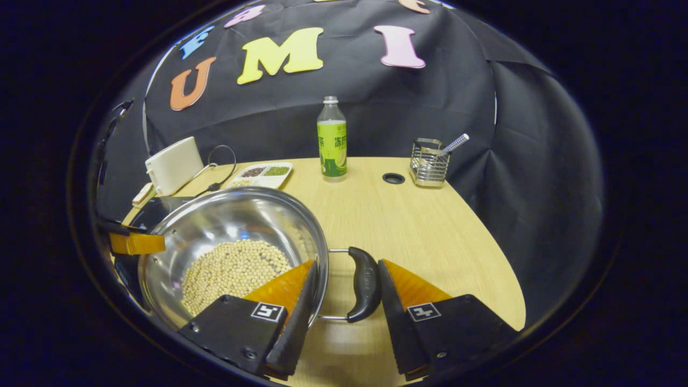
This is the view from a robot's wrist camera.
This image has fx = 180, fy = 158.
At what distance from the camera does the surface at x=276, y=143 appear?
Roughly 0.612m
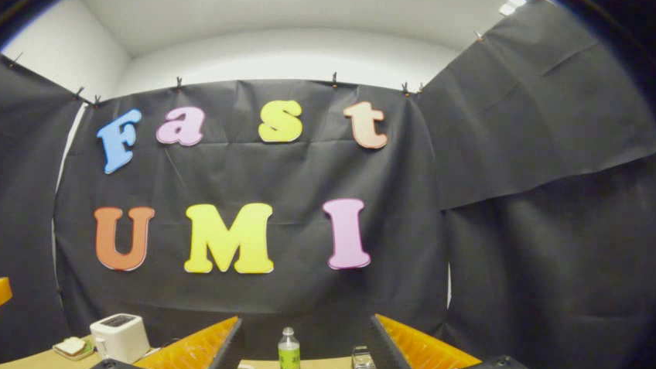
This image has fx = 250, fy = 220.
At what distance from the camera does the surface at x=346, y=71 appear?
Roughly 1.359m
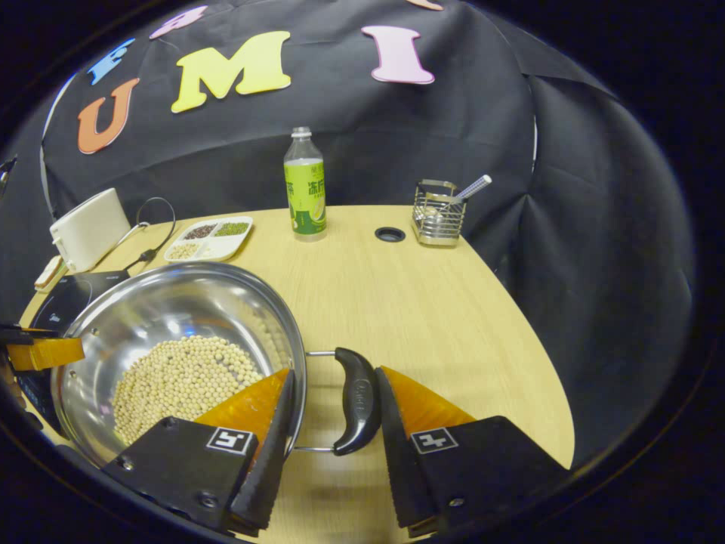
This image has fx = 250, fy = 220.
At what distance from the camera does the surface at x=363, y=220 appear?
Roughly 0.495m
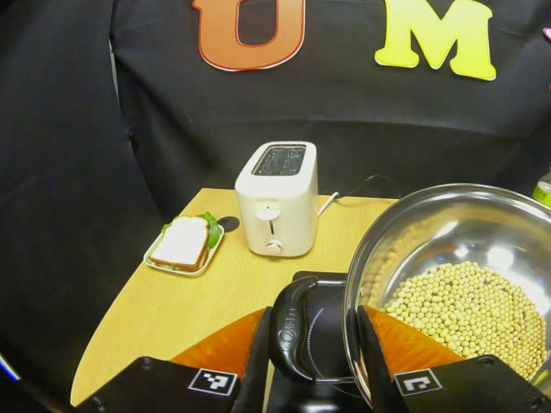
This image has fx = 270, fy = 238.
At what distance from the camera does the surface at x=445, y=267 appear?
Roughly 0.197m
